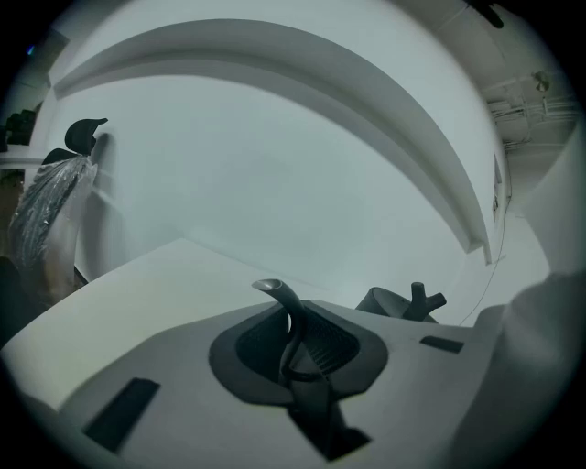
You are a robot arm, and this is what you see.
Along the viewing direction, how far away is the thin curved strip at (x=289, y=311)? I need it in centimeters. 9.5 cm or so.
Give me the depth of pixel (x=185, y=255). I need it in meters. Around 0.331 m.
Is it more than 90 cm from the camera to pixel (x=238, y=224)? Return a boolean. False
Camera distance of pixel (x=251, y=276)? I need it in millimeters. The depth is 399 mm.
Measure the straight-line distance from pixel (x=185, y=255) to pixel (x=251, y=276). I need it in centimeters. ~20.2 cm
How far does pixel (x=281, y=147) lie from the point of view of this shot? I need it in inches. I'd estimate 15.1 in.
